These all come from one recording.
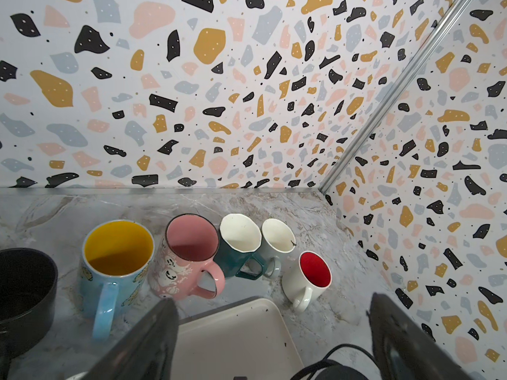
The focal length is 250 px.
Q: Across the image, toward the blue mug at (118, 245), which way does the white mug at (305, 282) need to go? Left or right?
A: left
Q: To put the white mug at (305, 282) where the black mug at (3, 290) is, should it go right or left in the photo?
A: left
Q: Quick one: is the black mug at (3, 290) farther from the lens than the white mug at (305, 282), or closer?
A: closer
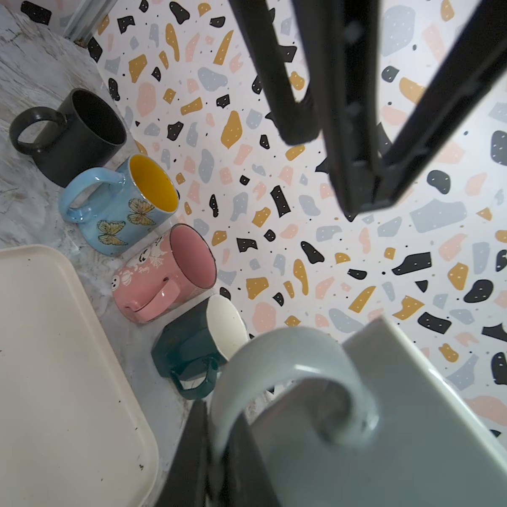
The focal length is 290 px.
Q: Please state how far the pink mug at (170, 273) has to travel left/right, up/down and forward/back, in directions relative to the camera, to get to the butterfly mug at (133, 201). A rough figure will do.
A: 0.04 meters to the left / 0.08 meters up / 0.01 meters forward
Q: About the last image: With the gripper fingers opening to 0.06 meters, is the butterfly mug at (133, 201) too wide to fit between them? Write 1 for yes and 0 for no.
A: 1
